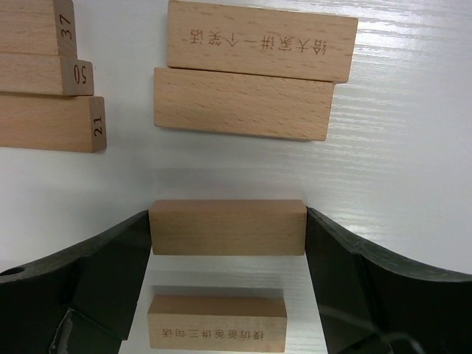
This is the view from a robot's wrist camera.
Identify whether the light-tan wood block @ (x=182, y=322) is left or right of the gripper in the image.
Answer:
left
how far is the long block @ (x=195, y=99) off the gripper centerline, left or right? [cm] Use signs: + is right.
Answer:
-1.2
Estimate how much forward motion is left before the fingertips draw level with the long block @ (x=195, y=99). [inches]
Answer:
0.9
